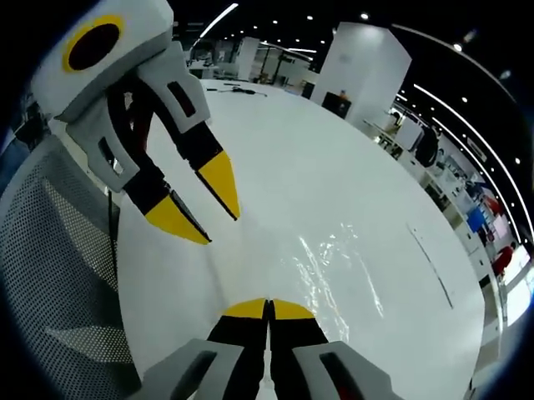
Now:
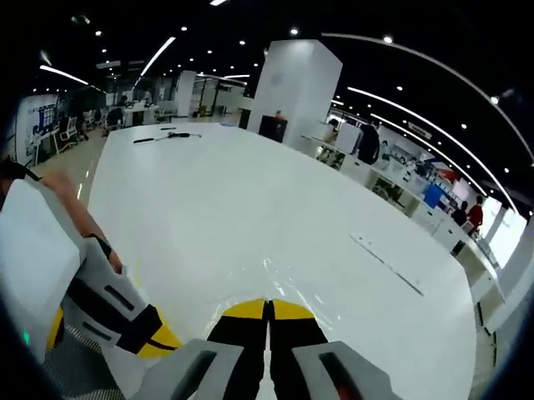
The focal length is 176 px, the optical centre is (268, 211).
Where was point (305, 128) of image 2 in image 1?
[368, 114]
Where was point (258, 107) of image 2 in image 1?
[322, 82]
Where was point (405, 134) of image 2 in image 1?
[461, 149]
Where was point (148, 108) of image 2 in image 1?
[207, 67]
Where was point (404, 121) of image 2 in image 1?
[463, 135]
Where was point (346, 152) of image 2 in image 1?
[405, 147]
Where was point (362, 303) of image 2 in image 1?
[408, 295]
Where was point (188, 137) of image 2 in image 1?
[252, 94]
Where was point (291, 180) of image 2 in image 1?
[356, 155]
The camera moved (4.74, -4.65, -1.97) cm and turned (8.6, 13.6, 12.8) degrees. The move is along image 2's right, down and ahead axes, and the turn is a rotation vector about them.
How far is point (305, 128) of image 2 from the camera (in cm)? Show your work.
Same point in image 1: (368, 114)
Lens distortion: too large to triangulate
Estimated depth ≈ 255.9 cm
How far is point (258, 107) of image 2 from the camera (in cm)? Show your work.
Same point in image 1: (322, 82)
Lens distortion: too large to triangulate
Estimated depth ≈ 261.9 cm
